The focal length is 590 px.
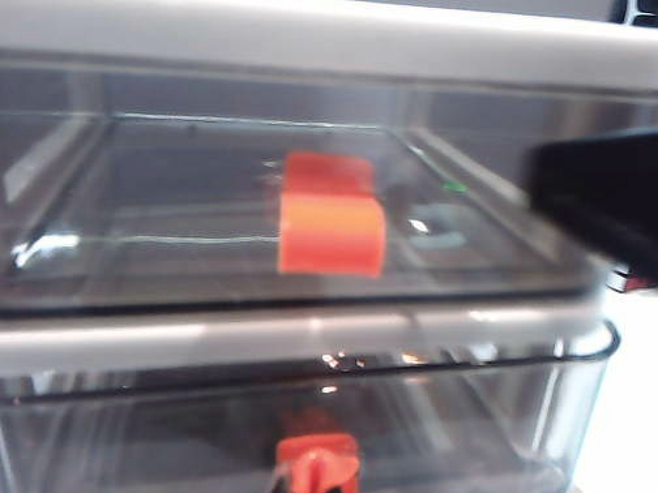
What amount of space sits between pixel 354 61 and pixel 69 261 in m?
0.06

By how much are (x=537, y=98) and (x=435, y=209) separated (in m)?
0.03

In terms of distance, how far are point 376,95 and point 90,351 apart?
0.205 ft

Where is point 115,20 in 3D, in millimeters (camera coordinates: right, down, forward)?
(-29, -31, 84)

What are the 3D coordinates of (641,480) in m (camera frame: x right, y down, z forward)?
(0.191, 0.143, 0.349)

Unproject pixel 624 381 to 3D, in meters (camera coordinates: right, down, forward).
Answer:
(0.231, 0.106, 0.450)

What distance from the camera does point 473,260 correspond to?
0.11 meters

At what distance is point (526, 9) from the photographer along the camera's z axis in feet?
1.88

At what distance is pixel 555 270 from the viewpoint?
115 millimetres

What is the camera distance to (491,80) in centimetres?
9.6

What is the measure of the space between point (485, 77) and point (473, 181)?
20 mm

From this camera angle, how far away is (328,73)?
0.09 metres

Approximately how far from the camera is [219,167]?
0.10m

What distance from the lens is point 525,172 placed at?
105mm

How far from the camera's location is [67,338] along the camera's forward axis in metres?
0.10

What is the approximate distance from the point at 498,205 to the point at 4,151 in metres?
0.08

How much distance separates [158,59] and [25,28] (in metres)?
0.02

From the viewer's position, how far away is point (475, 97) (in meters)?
0.10
